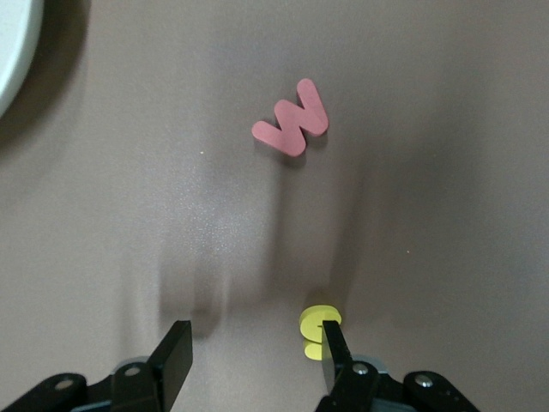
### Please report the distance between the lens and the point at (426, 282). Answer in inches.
Looks like 6.5 in.

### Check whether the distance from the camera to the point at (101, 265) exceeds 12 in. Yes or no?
No.

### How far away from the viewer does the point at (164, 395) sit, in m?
0.120 m from the camera.

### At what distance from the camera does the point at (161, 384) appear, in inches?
The point at (161, 384) sits about 4.7 in away.

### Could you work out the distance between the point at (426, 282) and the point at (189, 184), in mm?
My estimate is 127 mm.

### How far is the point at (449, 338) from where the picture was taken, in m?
The point at (449, 338) sits about 0.167 m away.

